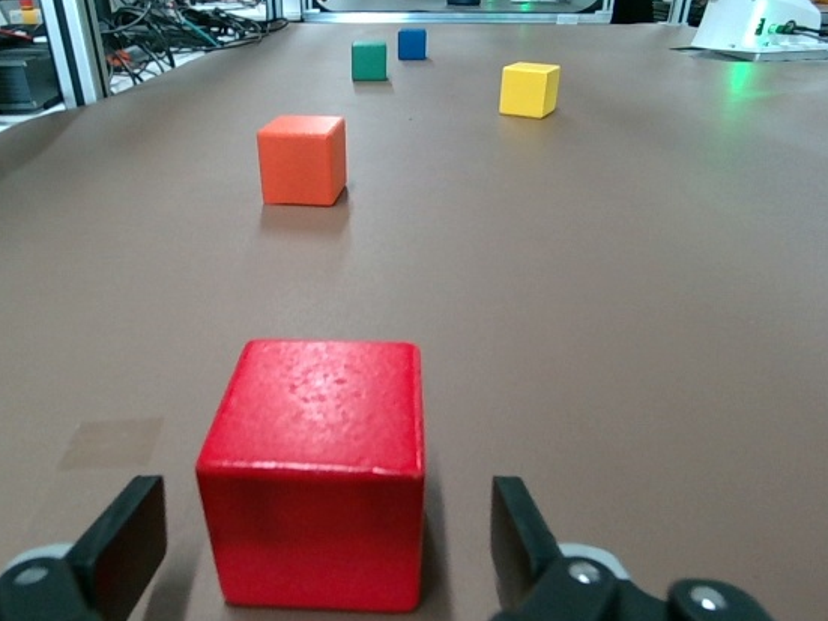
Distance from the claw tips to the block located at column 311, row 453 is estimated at 0.04 m.
